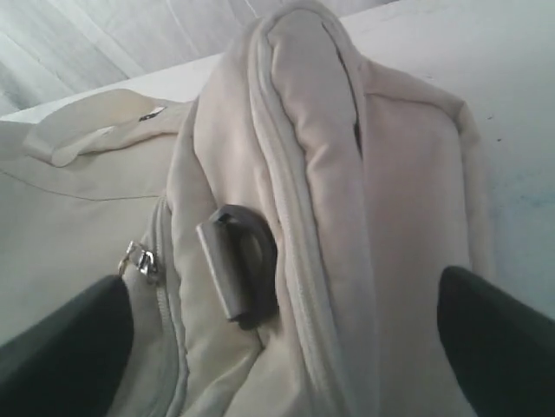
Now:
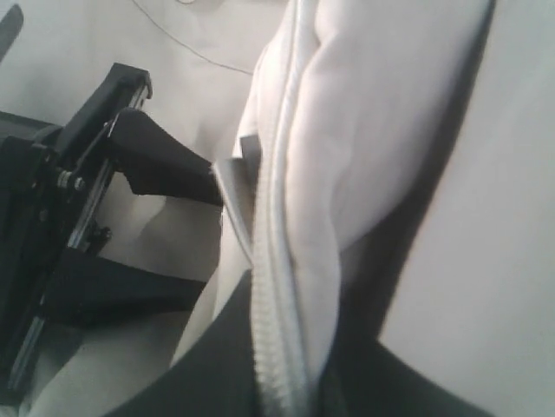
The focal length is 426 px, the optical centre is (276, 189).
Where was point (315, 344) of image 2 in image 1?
moved
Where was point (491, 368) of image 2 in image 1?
out of view
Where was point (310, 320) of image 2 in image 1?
moved
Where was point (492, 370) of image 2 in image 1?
out of view
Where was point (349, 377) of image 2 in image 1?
on the gripper
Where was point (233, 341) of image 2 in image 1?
on the gripper
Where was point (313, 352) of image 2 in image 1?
moved
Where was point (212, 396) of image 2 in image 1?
on the gripper
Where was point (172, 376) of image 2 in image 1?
on the gripper
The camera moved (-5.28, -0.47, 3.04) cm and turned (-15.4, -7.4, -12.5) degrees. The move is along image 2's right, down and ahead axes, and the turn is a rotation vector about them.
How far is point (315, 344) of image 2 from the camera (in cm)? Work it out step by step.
Match in image 1: it moved, so can't triangulate
Depth by eye ≈ 7.9 cm
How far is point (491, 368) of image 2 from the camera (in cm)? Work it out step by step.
Match in image 1: out of view, so can't triangulate
Depth by eye ≈ 16.8 cm
